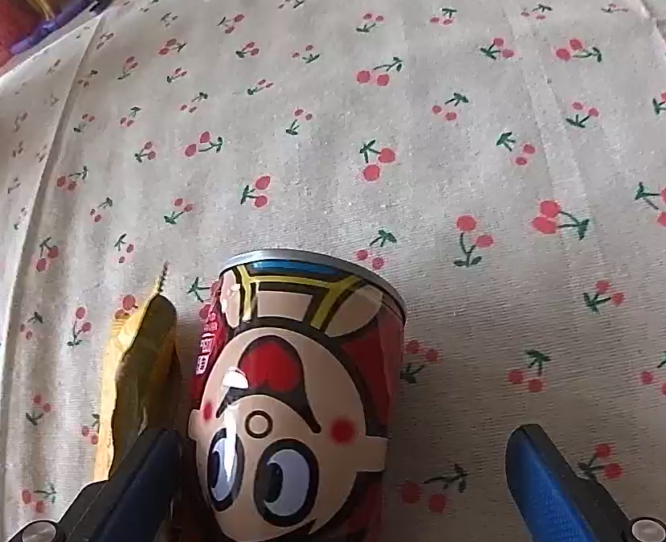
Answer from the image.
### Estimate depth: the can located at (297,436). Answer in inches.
3.7 in.

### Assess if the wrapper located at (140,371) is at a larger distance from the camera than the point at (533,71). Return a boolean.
False

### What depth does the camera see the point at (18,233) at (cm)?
21.9 cm.

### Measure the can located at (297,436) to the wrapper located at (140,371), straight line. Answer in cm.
6.2 cm.

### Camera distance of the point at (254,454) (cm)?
9.4 cm.

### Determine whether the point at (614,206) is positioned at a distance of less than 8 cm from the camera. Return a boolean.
False

